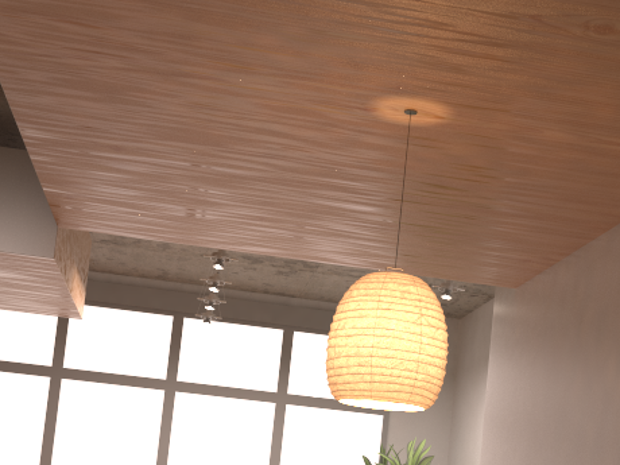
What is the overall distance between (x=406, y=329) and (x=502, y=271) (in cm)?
272

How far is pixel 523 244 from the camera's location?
5.85 metres

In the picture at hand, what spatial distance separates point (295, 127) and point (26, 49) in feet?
3.30

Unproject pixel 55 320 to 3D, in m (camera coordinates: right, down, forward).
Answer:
(-2.29, 0.80, 10.88)

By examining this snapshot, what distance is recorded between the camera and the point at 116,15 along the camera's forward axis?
3.74 meters

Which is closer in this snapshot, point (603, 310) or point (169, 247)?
point (603, 310)

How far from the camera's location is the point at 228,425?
10848 mm

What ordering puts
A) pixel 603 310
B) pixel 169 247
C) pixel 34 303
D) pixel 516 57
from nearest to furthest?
pixel 516 57 → pixel 603 310 → pixel 34 303 → pixel 169 247

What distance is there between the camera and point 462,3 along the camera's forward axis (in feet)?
11.1

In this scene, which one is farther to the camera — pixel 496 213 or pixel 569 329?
pixel 569 329

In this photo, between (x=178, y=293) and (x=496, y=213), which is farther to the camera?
(x=178, y=293)

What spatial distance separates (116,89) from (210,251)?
5299mm

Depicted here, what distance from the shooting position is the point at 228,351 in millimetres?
10998

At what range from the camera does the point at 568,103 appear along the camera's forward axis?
3983 millimetres

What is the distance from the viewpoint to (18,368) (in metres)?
10.7

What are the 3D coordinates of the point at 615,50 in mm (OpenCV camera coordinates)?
(890, -524, 3541)

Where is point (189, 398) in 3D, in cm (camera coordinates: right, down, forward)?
(-111, 151, 1086)

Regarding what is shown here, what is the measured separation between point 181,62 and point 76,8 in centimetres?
44

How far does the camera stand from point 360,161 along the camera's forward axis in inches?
191

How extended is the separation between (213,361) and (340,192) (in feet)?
19.4

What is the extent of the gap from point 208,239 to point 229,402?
465 centimetres

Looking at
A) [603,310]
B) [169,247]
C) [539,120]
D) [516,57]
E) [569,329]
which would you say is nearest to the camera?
[516,57]

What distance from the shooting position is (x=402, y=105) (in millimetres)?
4189
